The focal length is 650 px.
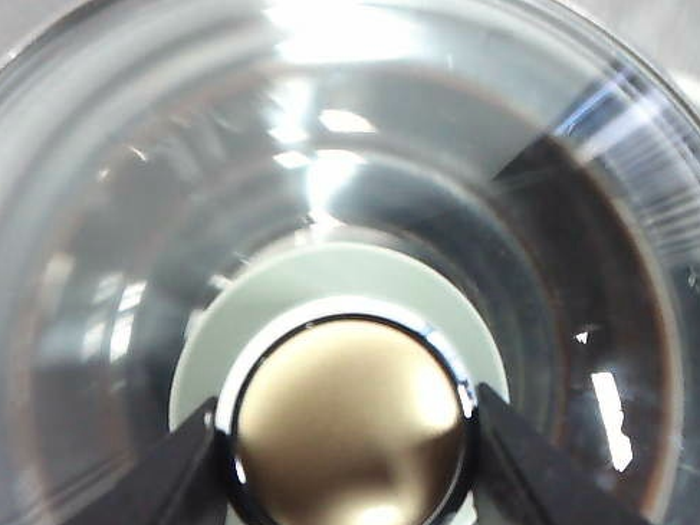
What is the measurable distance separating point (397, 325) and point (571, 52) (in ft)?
0.380

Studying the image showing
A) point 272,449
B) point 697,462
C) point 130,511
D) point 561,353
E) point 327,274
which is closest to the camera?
point 130,511

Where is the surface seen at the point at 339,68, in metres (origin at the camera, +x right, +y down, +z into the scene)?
(-0.003, -0.063, 0.209)

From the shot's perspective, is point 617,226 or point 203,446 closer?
point 203,446

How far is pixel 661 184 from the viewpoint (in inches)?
7.67

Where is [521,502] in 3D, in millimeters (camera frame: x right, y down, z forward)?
(23, 32, 87)

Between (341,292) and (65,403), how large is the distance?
0.140 meters

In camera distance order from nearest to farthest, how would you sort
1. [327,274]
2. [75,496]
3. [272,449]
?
[272,449]
[327,274]
[75,496]

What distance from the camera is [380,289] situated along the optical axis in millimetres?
135

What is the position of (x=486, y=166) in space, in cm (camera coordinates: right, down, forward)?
(5.2, -3.7, 24.6)

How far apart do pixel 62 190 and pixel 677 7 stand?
13.55 inches

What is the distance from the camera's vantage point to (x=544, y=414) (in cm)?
26.6

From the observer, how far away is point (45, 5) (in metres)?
0.349

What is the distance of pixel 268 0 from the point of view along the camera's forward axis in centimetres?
18.5

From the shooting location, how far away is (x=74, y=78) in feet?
0.577

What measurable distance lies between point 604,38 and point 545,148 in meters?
0.042

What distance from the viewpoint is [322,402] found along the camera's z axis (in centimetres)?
11.3

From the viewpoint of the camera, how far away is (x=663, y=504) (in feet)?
0.655

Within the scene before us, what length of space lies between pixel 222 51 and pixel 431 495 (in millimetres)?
141

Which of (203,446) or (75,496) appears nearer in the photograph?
(203,446)

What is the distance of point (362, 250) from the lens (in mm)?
139

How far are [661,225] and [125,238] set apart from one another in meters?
0.177

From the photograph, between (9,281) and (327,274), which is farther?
(9,281)
